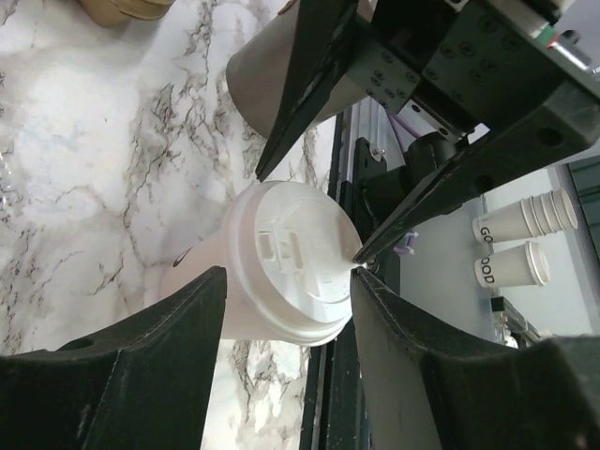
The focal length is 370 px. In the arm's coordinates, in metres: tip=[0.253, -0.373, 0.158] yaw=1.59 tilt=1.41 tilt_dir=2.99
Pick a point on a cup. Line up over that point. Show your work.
Cup: at (282, 258)
Going straight down, the gripper lands at: (246, 289)
Offset right in the picture ~ 0.013 m
Offset up in the picture ~ 0.017 m
Picture right, in the arm's axes = (cos(yaw), sin(yaw)) = (cos(1.59), sin(1.59)) = (-0.019, 1.000)
Picture up, in the arm's axes = (-sin(yaw), cos(yaw)) = (-1.000, -0.019)
Move = offset right * picture right + offset up * picture up = 0.013 * (-0.019, 1.000) + 0.017 * (-1.000, -0.019) = (-0.017, 0.013) m
Goal = tip + move = (0.253, -0.373) + (-0.017, 0.013) = (0.236, -0.360) m
Distance to move = sqrt((-0.017)**2 + 0.013**2) = 0.021 m
Lined up already (within 0.02 m)? 0.021 >= 0.02, so no
